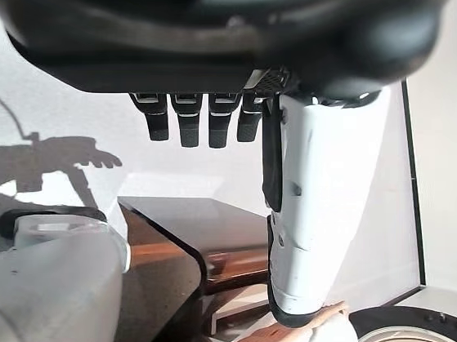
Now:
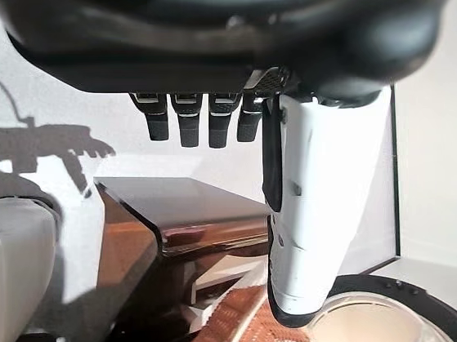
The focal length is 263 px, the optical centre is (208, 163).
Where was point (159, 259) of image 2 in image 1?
[202, 287]
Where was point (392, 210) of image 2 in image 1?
[413, 235]
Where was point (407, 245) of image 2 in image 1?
[431, 273]
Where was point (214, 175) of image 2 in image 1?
[235, 196]
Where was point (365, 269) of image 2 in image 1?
[390, 299]
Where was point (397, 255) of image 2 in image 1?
[422, 284]
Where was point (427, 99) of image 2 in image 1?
[446, 121]
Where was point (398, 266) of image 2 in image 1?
[425, 296]
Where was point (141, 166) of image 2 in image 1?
[162, 185]
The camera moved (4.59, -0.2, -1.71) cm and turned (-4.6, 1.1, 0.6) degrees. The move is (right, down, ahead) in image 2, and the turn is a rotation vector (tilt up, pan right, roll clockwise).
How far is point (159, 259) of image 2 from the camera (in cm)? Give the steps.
In image 1: (202, 287)
Lens distortion: small
With the camera's turn undone = (202, 287) rotated by (4.6, -1.1, -0.6) degrees = (198, 262)
Shift in x = 198 − 159 = 39 px
Pixels from centre = 198 − 208 = -10 px
Depth = (focal length × move right − pixels from centre × move ahead) ÷ shift = (263 × 4.59 − (-10) × (-1.71)) ÷ 39 = (1207.17 − 17.1) ÷ 39 = 1190.07 ÷ 39 = 30.5 cm
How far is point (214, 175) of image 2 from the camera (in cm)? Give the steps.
In image 1: (235, 196)
Lens distortion: small
With the camera's turn undone = (235, 196) rotated by (4.6, -1.1, -0.6) degrees = (230, 174)
Shift in x = 230 − 214 = 16 px
Pixels from centre = 230 − 208 = 22 px
Depth = (focal length × move right − pixels from centre × move ahead) ÷ shift = (263 × 4.59 − 22 × (-1.71)) ÷ 16 = (1207.17 − (-37.62)) ÷ 16 = 1244.79 ÷ 16 = 77.8 cm
